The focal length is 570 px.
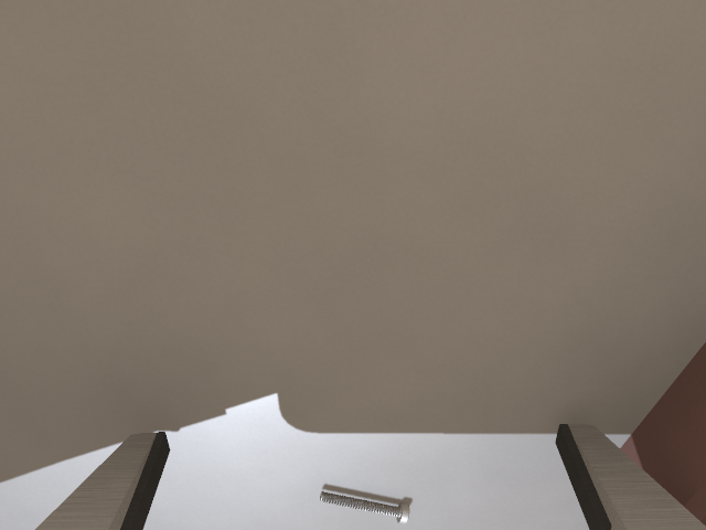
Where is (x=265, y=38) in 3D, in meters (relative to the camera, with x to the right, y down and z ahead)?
(-0.016, -0.040, 0.101)

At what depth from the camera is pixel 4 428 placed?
6.16 inches

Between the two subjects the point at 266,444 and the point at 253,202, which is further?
the point at 266,444

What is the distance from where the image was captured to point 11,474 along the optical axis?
0.167m

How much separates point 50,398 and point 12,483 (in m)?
0.041

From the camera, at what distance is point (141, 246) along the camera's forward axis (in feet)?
0.408

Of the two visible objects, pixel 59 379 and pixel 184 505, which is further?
pixel 184 505

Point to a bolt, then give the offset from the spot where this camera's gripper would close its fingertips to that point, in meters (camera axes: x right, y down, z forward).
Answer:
[368, 506], offset (0.002, 0.025, 0.016)

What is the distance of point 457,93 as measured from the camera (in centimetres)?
10.5

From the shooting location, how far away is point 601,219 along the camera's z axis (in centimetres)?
11.8

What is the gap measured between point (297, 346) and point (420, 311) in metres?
0.031

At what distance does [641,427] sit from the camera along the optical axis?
5.87 inches

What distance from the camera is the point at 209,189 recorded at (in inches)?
4.59

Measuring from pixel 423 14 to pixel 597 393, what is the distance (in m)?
0.102

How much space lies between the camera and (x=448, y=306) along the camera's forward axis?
131 millimetres

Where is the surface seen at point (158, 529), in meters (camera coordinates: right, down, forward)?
(-0.061, 0.083, 0.180)

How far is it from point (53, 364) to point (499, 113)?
0.122 meters
